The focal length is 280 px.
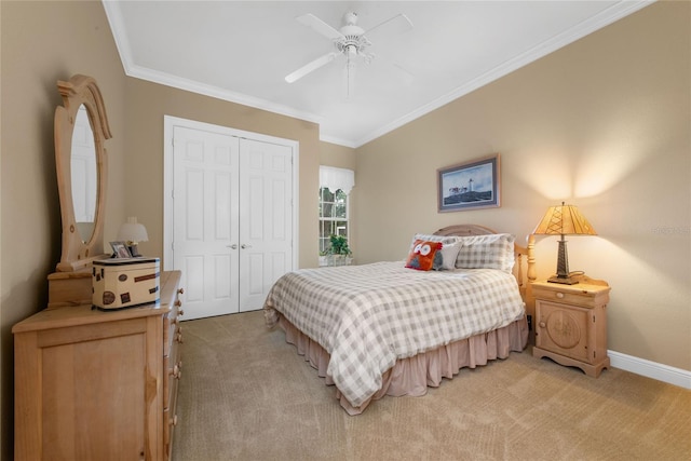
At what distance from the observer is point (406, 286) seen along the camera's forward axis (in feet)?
6.66

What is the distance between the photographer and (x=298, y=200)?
13.8ft

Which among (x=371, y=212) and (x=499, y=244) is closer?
(x=499, y=244)

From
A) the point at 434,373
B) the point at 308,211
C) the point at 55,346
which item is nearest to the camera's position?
the point at 55,346

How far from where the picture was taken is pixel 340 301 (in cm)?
186

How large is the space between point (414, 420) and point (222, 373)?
4.79 ft

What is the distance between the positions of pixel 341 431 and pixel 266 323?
1635 millimetres

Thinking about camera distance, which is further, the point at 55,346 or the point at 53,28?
the point at 53,28

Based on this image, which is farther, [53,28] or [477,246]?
[477,246]

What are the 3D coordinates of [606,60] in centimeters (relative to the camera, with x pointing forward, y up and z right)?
(232, 143, 219)

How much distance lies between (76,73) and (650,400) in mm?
4049

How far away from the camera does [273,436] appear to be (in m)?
1.50

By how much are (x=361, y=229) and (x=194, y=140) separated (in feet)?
10.1

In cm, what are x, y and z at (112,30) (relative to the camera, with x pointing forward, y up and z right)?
(238, 172, -201)

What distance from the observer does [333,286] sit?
7.07ft

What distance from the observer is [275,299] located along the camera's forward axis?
2781mm

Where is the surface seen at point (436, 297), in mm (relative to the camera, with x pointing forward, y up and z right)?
(2043, -496, 676)

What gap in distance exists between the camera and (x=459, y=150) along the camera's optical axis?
353 cm

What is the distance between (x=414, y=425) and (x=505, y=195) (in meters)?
2.53

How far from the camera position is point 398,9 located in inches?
88.1

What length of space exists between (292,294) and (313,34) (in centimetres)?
239

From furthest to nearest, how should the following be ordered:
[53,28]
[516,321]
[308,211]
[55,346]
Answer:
[308,211], [516,321], [53,28], [55,346]

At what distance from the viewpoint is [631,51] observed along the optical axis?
7.17ft
